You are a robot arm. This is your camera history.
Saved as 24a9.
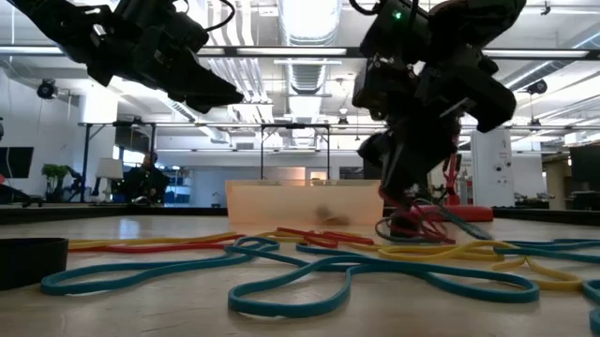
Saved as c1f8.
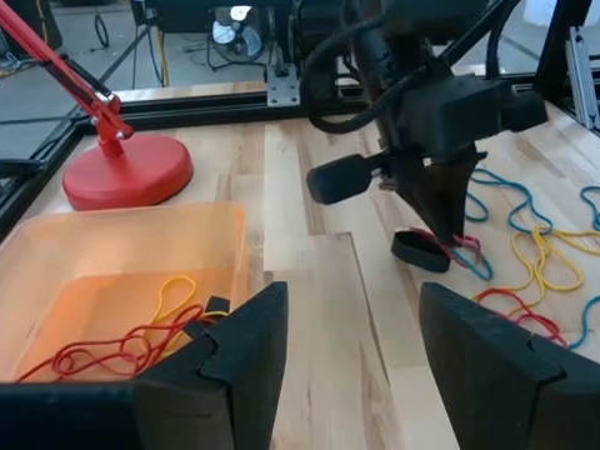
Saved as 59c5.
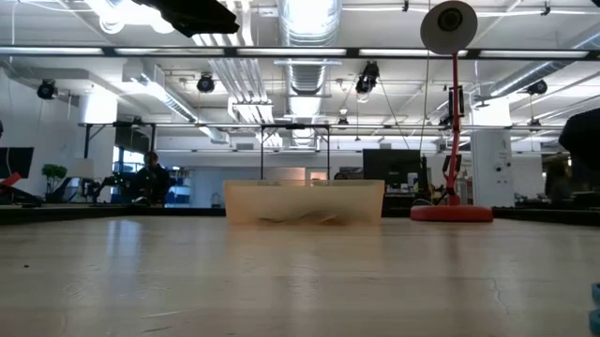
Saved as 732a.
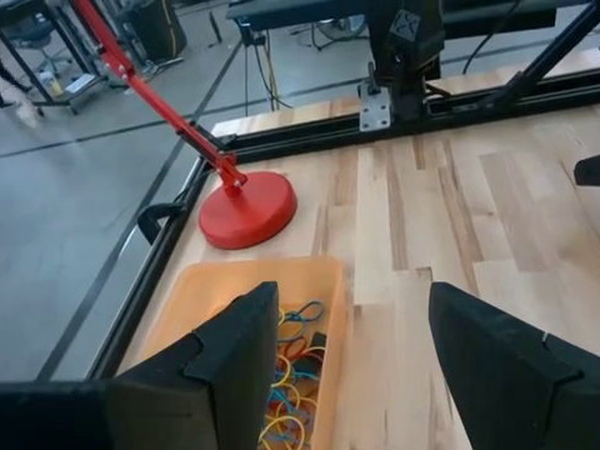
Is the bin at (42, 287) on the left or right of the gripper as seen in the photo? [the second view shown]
left

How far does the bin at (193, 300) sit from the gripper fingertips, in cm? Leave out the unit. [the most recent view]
39.5

